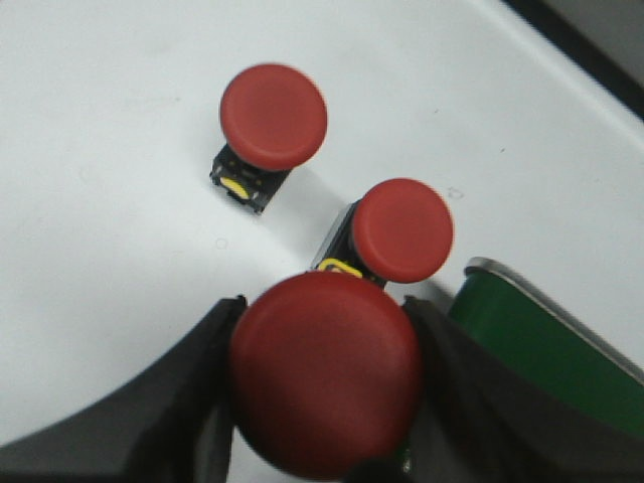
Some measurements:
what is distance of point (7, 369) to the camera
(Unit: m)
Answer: Around 0.207 m.
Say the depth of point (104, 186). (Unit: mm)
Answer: Around 229 mm.
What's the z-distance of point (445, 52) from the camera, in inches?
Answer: Around 11.2 in.
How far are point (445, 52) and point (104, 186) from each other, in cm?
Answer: Around 19.8 cm.
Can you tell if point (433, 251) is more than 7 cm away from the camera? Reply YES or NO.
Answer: YES.
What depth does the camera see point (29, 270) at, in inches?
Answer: Around 8.5 in.
